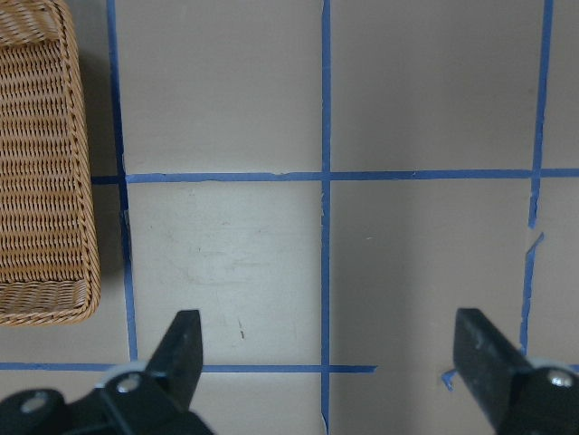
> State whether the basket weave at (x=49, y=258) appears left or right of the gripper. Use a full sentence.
To bring the tool in line with the basket weave at (x=49, y=258), nudge it left.
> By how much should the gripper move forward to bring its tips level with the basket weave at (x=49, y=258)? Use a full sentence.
Ignoring sideways offset, the basket weave at (x=49, y=258) is ahead of the fingertips along the gripper's axis by 0.312 m.
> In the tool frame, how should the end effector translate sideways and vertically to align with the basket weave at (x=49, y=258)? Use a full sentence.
Aligning the claw with the basket weave at (x=49, y=258) in gripper coordinates takes 0.304 m left and 0.077 m down.
